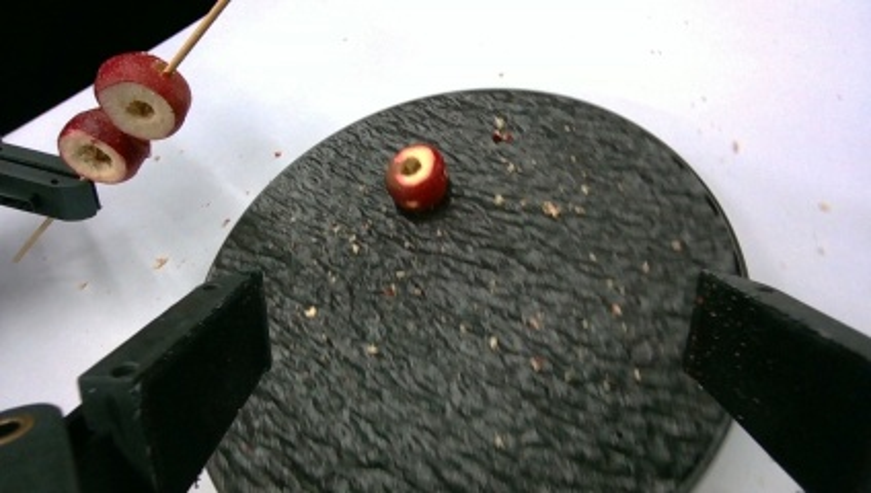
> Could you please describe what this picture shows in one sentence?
Black gripper jaws frame a textured round black plate holding one hollowed red fruit piece and some crumbs, while two similar pieces are threaded on a thin wooden stick held by a dark clamp-like part at the upper left.
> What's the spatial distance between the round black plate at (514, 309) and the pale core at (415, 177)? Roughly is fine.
7 cm
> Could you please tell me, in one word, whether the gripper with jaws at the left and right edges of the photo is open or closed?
Open
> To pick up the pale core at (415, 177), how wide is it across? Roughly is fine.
3 cm
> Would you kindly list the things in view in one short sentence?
There are two red fruit pieces on a thin wooden stick, another red fruit piece, a round black plate, scattered crumbs, a white surface and black gripper parts.
